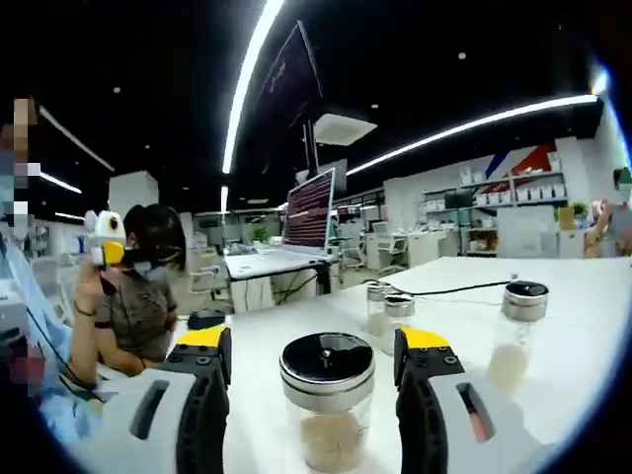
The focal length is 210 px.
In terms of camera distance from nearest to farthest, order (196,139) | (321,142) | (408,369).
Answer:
1. (408,369)
2. (196,139)
3. (321,142)

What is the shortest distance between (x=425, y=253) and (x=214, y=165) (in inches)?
180.11

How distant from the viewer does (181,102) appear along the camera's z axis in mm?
1843

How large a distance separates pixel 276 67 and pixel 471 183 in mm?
5207

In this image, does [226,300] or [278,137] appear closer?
[278,137]

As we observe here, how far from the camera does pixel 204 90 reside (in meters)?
1.79

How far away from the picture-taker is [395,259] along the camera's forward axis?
3785mm

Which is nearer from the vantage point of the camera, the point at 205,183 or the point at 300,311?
the point at 300,311

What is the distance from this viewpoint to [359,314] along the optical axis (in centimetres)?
43.9

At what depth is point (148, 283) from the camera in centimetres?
50.1

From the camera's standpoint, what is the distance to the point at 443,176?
4.53 meters

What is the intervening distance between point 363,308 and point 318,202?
32.6cm

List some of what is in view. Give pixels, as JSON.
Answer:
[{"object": "seated person", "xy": [138, 296]}]

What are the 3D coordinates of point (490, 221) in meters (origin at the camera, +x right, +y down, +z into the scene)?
(4.107, -0.337, 3.562)

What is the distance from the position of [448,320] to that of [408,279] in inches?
13.62

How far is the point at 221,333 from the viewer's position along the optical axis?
9.2 centimetres

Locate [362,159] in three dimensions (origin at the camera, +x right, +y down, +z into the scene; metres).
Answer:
(1.118, -1.771, 4.491)

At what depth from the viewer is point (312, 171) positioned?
725mm
